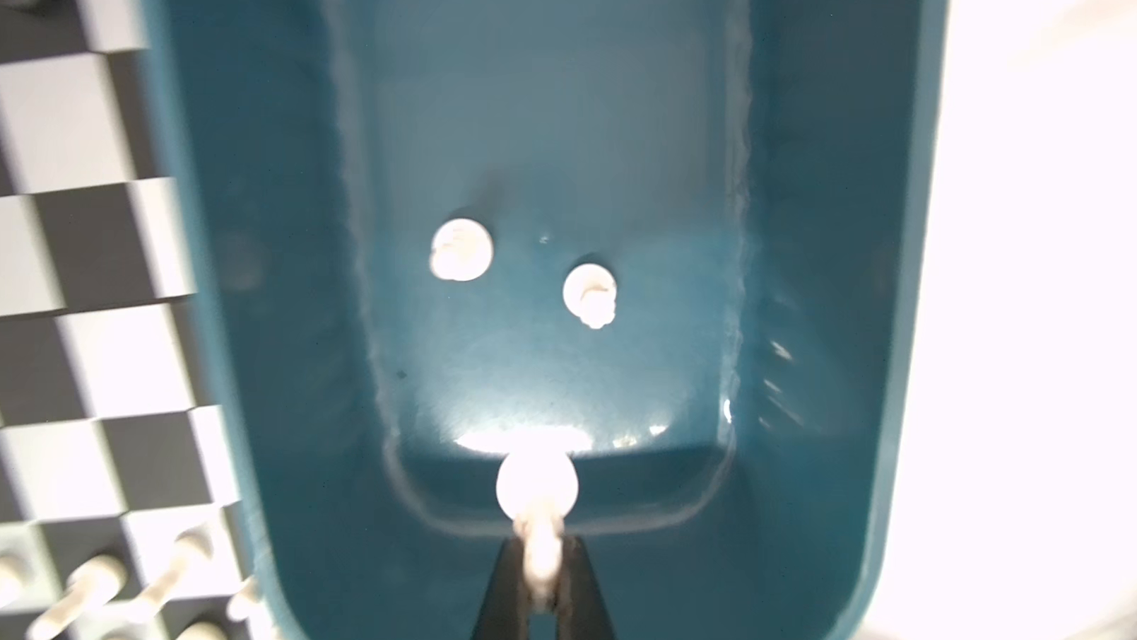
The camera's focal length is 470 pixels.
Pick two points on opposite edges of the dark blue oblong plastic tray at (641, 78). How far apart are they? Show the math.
Physical size ≈ 16.3 cm
Edges: (199, 304), (914, 304)
Apparent size = 914 - 199 = 715 px
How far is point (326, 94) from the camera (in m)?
0.15
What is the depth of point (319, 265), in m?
0.15
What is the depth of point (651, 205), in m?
0.17
